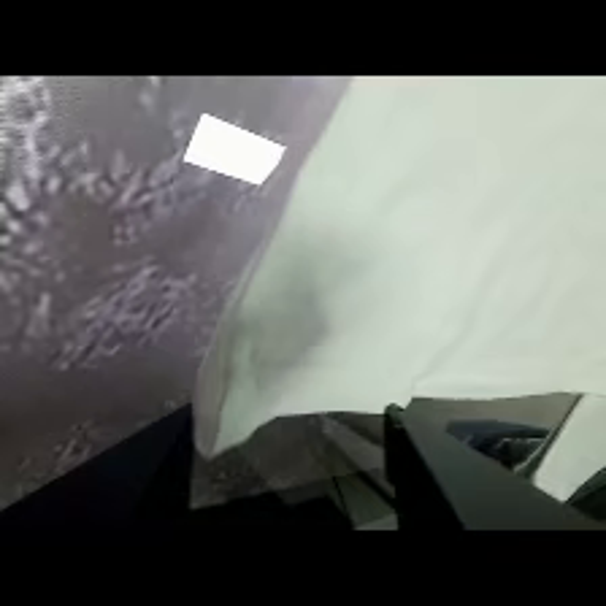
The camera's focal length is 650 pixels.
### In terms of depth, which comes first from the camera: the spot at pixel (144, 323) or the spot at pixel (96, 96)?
The spot at pixel (96, 96)

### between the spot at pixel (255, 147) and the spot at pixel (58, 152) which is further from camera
The spot at pixel (255, 147)

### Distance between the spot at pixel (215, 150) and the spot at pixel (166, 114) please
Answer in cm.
About 1.5 cm

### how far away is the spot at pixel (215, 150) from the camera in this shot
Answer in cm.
About 14.0 cm

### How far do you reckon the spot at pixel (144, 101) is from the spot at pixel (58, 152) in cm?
About 1.9 cm

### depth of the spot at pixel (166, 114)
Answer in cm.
About 12.8 cm

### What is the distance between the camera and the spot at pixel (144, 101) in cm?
About 12.4 cm

